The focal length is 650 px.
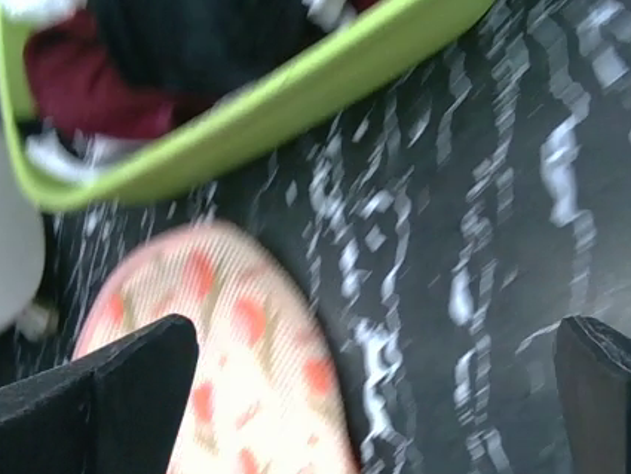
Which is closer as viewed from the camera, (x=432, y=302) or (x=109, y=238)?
(x=432, y=302)

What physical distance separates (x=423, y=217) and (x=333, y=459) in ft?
0.449

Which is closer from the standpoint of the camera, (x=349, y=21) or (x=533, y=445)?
(x=533, y=445)

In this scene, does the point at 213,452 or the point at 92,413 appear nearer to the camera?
the point at 92,413

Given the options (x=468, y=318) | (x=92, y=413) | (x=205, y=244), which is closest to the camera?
(x=92, y=413)

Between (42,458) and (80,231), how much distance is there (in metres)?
0.452

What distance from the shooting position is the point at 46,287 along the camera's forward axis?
20.75 inches

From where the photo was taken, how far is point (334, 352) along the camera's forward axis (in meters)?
0.370

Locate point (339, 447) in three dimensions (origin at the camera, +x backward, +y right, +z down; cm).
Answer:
(-33.0, 1.3, 10.8)

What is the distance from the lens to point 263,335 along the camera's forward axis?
0.369 metres

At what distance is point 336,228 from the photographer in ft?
1.264

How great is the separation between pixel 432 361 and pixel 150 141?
0.194 metres

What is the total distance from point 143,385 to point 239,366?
0.833ft

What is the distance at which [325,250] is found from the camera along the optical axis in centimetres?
38.7

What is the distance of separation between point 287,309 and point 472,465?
134mm

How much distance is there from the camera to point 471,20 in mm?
340

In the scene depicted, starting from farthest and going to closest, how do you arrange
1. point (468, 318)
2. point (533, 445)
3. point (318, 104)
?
point (318, 104), point (468, 318), point (533, 445)

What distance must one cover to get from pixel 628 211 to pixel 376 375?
15.8cm

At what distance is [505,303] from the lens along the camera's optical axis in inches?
12.52

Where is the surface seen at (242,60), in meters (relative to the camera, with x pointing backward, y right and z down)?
(-0.379, -0.040, -0.100)

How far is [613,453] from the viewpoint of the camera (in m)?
0.104

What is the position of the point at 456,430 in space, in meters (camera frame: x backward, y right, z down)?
(-0.321, 0.072, 0.099)

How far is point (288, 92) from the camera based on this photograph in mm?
334
